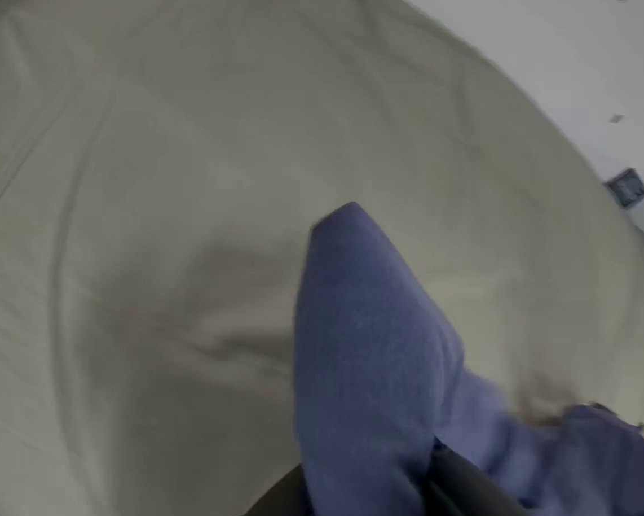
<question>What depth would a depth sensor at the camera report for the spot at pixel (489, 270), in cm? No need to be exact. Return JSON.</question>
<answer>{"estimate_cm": 28}</answer>
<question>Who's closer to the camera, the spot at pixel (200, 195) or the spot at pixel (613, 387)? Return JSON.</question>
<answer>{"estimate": "spot at pixel (200, 195)"}</answer>
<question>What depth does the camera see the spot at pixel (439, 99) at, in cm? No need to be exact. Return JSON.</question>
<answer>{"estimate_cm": 41}</answer>
